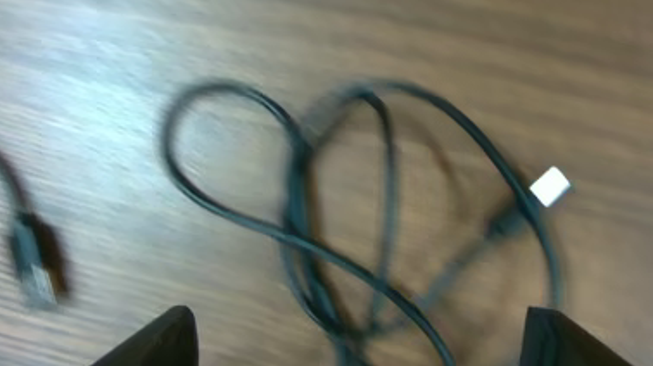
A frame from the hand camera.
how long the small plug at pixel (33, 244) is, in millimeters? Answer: close to 35 millimeters
